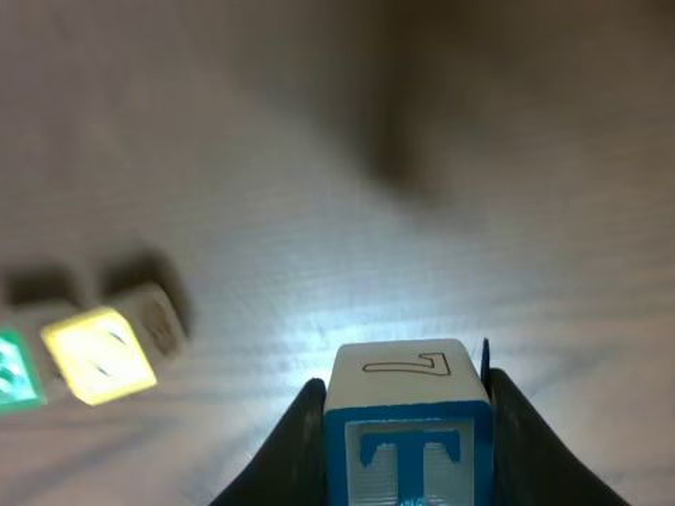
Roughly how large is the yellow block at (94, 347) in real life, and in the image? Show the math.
Real size ≈ 3.3 cm
Edge pixels: (78, 315), (119, 397)
Size in the image = √((119 − 78)² + (397 − 315)²) = 92 px
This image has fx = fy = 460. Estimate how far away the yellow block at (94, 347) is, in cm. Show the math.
Depth = focal length × real size / size in the image = 460 × 3.3 / 92 = 16.5 cm
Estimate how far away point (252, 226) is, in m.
0.183
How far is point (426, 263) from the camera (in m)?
0.186
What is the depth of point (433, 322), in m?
0.191
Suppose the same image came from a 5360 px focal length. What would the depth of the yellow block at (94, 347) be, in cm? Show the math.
Depth = focal length × real size / size in the image = 5360 × 3.3 / 92 = 192.3 cm
